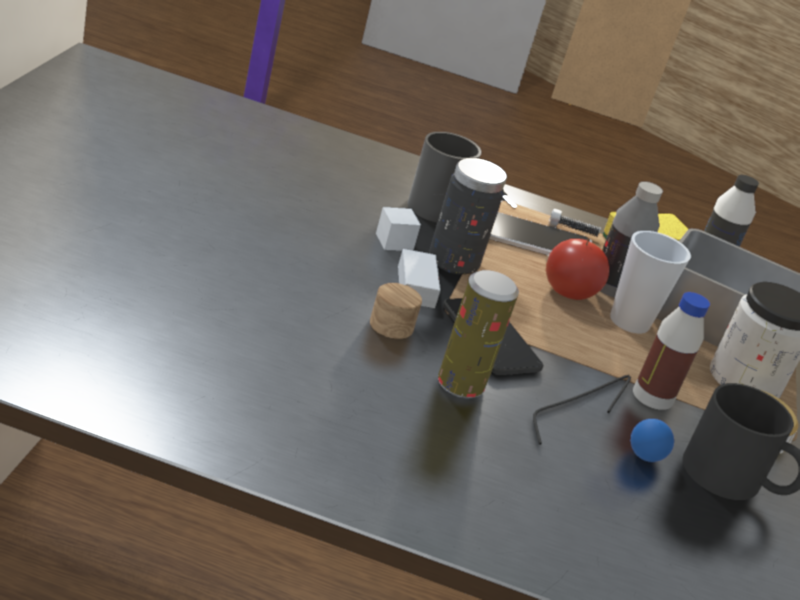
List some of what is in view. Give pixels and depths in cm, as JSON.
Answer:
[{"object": "mug", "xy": [739, 449], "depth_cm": 116.3}]

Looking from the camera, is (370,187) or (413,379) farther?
(370,187)

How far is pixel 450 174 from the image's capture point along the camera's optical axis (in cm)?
151.3

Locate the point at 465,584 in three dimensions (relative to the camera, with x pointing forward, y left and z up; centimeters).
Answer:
(102.4, -5.8, -25.2)

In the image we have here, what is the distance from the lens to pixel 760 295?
4.347 feet

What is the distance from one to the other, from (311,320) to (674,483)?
42.7 centimetres

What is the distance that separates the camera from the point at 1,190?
1.354 meters

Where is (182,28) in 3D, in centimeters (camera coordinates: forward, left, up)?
(405.9, 76.5, 95.5)

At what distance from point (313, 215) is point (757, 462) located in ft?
2.072

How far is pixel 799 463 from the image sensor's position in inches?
45.67

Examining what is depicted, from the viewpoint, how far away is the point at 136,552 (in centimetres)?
200.2

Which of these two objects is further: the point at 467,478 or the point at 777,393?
the point at 777,393

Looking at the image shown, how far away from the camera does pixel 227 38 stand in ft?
13.394

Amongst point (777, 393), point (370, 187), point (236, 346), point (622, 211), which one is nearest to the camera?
point (236, 346)

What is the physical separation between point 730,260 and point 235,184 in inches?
26.01

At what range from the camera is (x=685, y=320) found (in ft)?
4.094

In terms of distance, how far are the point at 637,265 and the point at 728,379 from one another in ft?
0.560

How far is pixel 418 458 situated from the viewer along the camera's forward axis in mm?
1128
